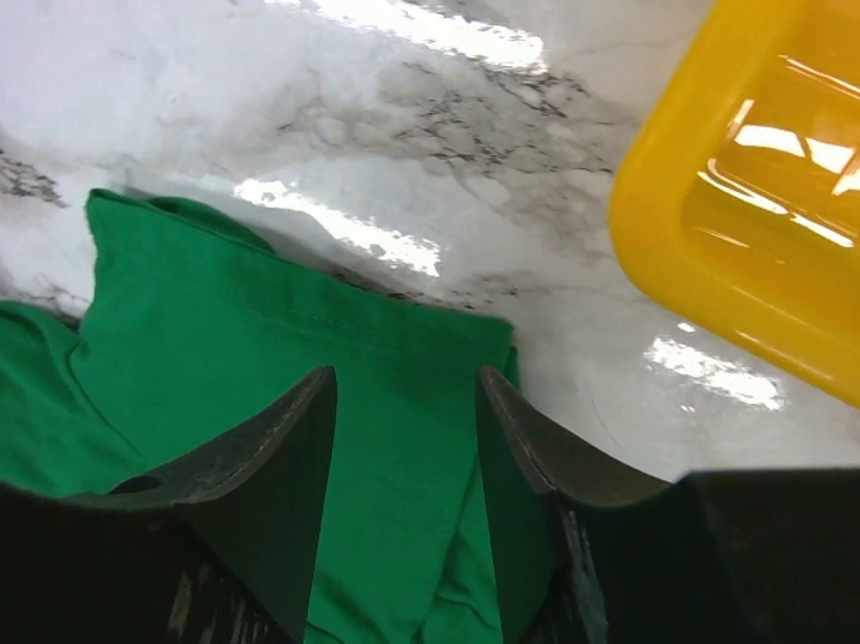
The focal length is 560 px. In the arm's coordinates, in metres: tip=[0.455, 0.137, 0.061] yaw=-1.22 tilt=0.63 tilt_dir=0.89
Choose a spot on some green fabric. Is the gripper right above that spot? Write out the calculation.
Green fabric: pixel (204, 325)
Going straight down, the gripper lands at: (444, 336)
Error right in the image ≈ -0.080 m
Error up in the image ≈ 0.000 m
Image right, in the arm's axes = (cos(yaw), sin(yaw)) = (cos(-1.22), sin(-1.22)) = (0.344, -0.939)
Image up, in the arm's axes = (-sin(yaw), cos(yaw)) = (0.939, 0.344)
Move = error right × image right + error up × image up = -0.080 × (0.344, -0.939) + 0.000 × (0.939, 0.344) = (-0.028, 0.075) m
New position = tip + move = (0.455, 0.137) + (-0.028, 0.075) = (0.427, 0.212) m
Distance to move = √((-0.028)² + 0.075²) = 0.080 m
Lined up (within 0.02 m)? 0.080 ≥ 0.02, so no
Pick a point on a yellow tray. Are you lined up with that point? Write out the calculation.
Yellow tray: pixel (743, 199)
Going straight down, the gripper lands at: (444, 336)
Error right in the image ≈ 0.080 m
Error up in the image ≈ 0.046 m
Image right, in the arm's axes = (cos(yaw), sin(yaw)) = (cos(-1.22), sin(-1.22)) = (0.344, -0.939)
Image up, in the arm's axes = (-sin(yaw), cos(yaw)) = (0.939, 0.344)
Move = error right × image right + error up × image up = 0.080 × (0.344, -0.939) + 0.046 × (0.939, 0.344) = (0.071, -0.059) m
New position = tip + move = (0.455, 0.137) + (0.071, -0.059) = (0.526, 0.078) m
Distance to move = √(0.071² + (-0.059)²) = 0.092 m
Lined up (within 0.02 m)? 0.092 ≥ 0.02, so no
